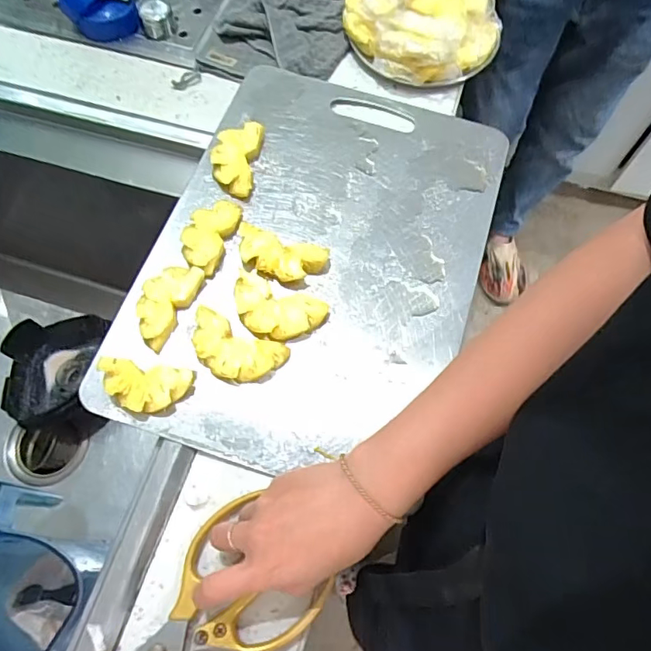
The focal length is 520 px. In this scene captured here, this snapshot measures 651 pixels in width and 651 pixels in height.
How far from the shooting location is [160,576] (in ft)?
1.201

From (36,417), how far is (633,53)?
1020 mm

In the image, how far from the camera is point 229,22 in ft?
1.788

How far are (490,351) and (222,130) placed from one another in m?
0.330

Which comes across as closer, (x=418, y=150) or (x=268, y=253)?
(x=268, y=253)

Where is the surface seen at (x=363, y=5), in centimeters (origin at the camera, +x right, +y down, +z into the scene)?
(3.8, -32.1, 51.8)

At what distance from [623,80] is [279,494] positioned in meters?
0.900

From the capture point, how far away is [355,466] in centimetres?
30.9

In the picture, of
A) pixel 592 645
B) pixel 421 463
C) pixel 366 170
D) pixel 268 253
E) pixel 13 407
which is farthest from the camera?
pixel 13 407

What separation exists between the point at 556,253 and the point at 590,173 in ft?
0.666

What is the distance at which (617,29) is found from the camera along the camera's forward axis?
80.0 cm

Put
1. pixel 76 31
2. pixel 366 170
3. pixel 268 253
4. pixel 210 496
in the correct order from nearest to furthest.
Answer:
1. pixel 210 496
2. pixel 268 253
3. pixel 366 170
4. pixel 76 31

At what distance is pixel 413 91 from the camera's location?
1.730ft

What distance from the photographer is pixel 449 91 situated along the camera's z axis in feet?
1.730

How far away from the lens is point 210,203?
1.527ft

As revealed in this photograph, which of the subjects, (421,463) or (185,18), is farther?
(185,18)

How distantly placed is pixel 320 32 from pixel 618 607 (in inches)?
21.83

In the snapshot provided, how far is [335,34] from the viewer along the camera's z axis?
544 millimetres

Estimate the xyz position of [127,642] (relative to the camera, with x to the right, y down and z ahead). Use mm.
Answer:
(-134, 214, 349)

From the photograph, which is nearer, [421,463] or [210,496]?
[421,463]

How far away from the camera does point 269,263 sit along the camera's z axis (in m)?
0.438

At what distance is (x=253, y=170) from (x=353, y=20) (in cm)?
19.4

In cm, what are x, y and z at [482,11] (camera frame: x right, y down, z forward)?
(16.2, -32.5, 53.5)
